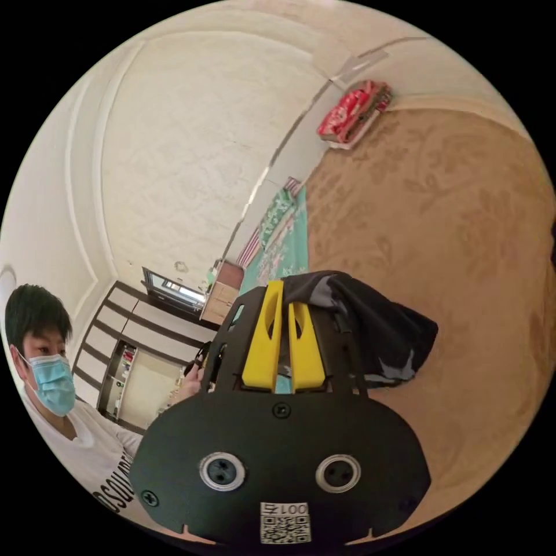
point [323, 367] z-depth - 6.4 cm
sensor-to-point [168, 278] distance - 232.4 cm
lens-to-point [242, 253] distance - 187.6 cm
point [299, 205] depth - 104.8 cm
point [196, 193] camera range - 133.7 cm
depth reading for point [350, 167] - 56.5 cm
